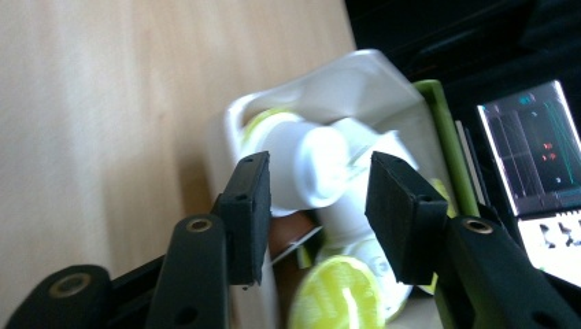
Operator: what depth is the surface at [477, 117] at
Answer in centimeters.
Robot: Somewhere near 171.4cm.
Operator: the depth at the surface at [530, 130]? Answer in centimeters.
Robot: I'd estimate 158.0cm.
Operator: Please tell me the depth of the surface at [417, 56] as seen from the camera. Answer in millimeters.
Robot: It's about 1924mm away.
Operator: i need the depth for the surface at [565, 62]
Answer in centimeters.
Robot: About 153.7cm.
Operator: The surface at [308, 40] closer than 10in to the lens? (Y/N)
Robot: N
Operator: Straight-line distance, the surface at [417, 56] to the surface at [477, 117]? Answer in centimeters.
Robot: It comes to 54.0cm.
